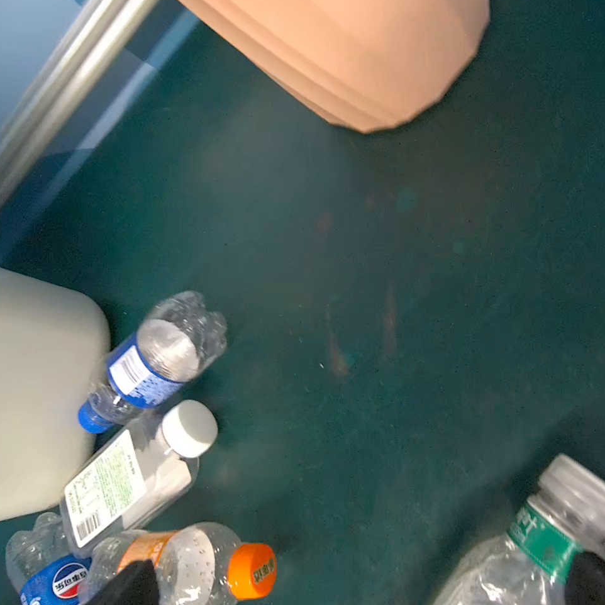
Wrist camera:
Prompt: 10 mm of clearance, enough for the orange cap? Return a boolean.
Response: false

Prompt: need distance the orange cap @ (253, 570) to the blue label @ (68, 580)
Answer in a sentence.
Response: distance from the orange cap to the blue label is roughly 190 mm

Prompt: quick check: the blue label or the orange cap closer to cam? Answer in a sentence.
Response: Comparing how far the blue label and the orange cap are from the camera, the nearer is the orange cap.

